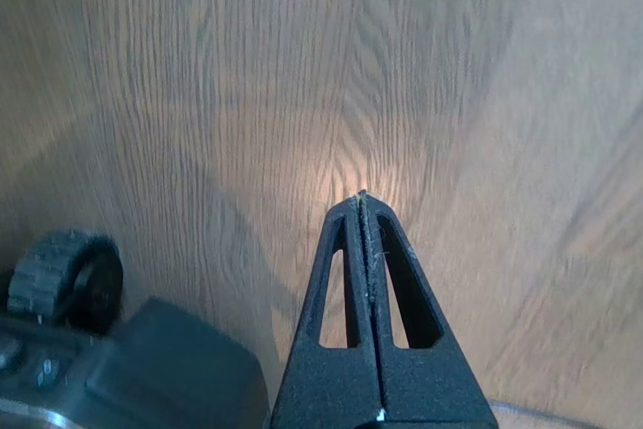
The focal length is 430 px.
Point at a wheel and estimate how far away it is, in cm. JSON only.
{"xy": [65, 286], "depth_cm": 45.6}
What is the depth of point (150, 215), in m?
0.517
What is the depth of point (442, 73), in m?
0.372
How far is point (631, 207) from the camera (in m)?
0.413
